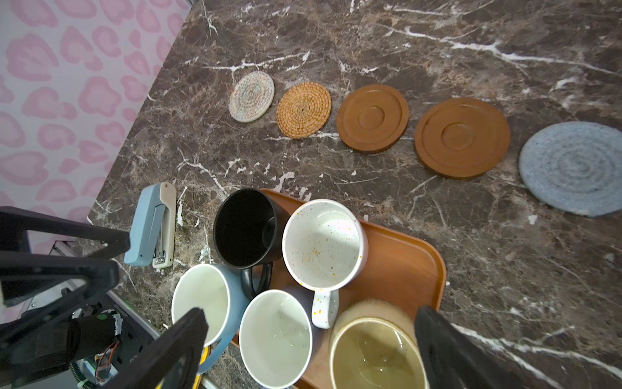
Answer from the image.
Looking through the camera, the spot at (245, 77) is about 460 millimeters away.
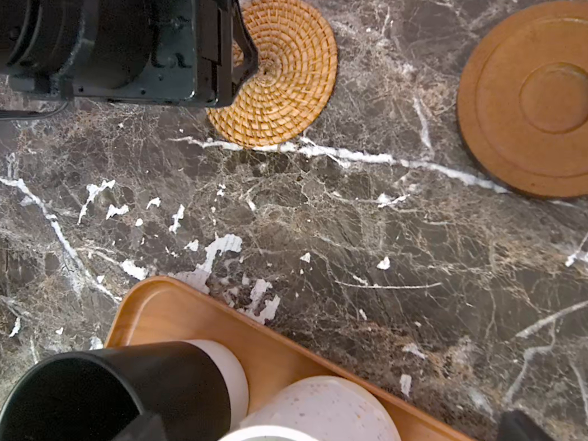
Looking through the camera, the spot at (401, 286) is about 229 millimeters away.
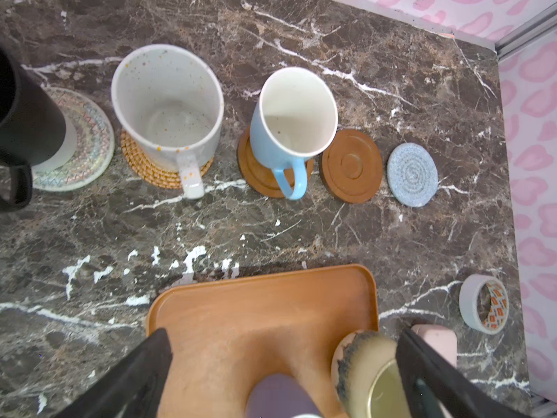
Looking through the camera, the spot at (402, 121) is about 410 millimeters away.
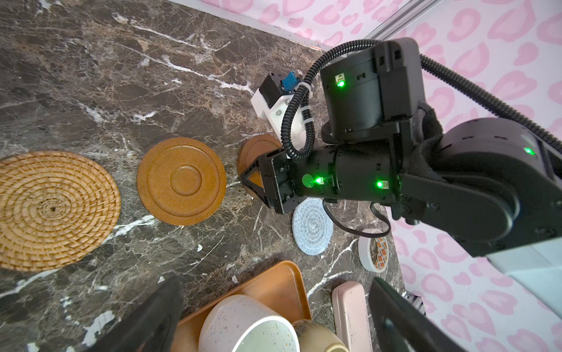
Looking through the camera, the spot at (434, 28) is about 481 millimeters away.
